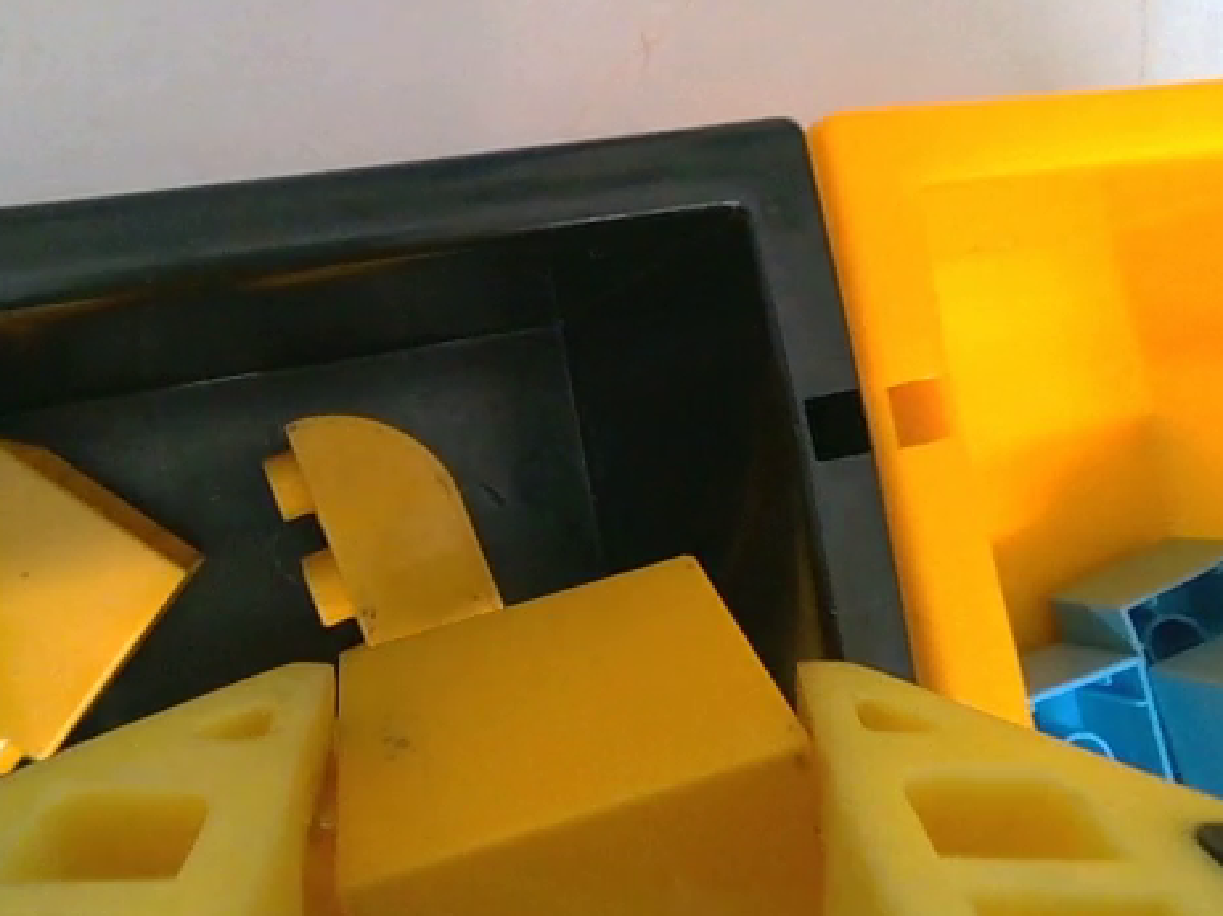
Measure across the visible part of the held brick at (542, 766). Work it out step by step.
Real size ≈ 3.7 cm
Edge pixels: (337, 766), (814, 766)
Apparent size = 814 - 337 = 477 px
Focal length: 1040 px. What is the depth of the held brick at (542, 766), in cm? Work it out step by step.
Distance = focal length * real size / apparent size = 1040 * 3.7 / 477 = 8.1 cm
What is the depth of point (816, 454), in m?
0.113
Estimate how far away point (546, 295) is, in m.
0.152
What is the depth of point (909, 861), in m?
0.061
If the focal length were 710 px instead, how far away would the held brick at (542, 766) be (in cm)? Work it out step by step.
Distance = focal length * real size / apparent size = 710 * 3.7 / 477 = 5.5 cm
